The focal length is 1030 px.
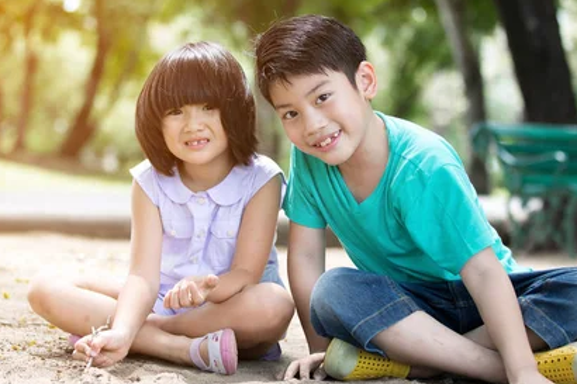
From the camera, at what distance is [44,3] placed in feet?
65.0

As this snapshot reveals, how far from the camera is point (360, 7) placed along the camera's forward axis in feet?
54.3

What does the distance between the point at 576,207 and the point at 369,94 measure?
5254 millimetres

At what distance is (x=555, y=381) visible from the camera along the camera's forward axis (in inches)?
122

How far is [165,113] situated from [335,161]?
0.63 m

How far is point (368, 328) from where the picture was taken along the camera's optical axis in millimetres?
3205

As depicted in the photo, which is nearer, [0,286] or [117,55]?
[0,286]

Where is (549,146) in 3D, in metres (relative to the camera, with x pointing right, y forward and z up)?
(2.00, 8.00, 0.35)

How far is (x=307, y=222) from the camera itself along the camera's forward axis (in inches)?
136

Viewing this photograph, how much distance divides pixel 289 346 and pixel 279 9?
11.4 metres

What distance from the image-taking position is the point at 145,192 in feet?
11.6

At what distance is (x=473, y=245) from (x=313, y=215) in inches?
24.8

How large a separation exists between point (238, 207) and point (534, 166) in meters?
4.80

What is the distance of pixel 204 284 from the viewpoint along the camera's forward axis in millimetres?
3166

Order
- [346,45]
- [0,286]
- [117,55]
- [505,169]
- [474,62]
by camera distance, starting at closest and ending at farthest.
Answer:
[346,45]
[0,286]
[505,169]
[474,62]
[117,55]

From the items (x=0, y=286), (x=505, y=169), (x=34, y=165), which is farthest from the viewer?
(x=34, y=165)

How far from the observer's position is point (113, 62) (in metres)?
24.6

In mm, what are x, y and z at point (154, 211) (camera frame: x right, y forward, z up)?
(-462, 3525, -68)

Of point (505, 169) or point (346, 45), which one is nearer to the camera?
point (346, 45)

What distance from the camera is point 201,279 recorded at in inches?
126

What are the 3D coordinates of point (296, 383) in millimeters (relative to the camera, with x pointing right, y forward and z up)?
(23, 3217, -594)

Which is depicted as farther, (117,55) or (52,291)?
(117,55)

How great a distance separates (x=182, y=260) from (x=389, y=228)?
78 centimetres
